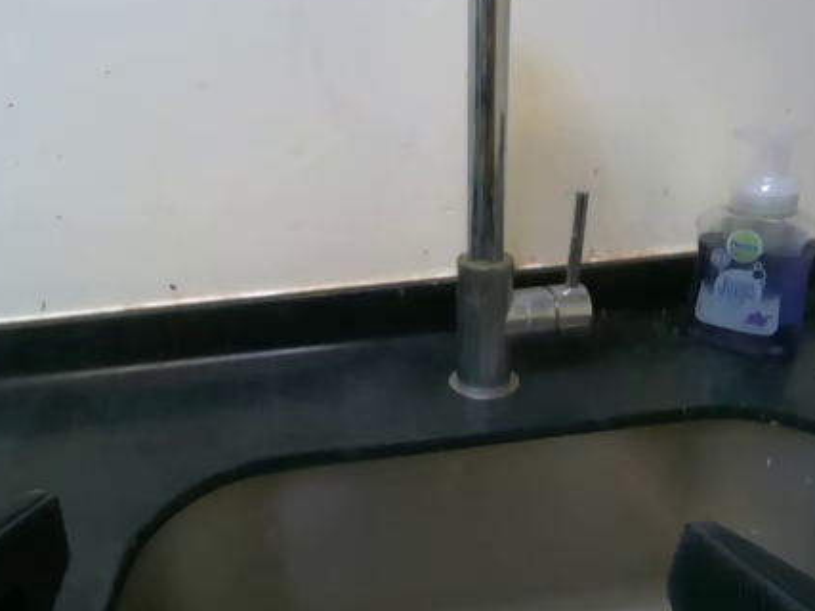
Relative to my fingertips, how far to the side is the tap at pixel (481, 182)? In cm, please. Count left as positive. -5.6
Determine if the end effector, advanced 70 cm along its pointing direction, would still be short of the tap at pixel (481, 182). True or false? False.
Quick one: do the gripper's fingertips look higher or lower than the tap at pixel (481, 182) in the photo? Lower.
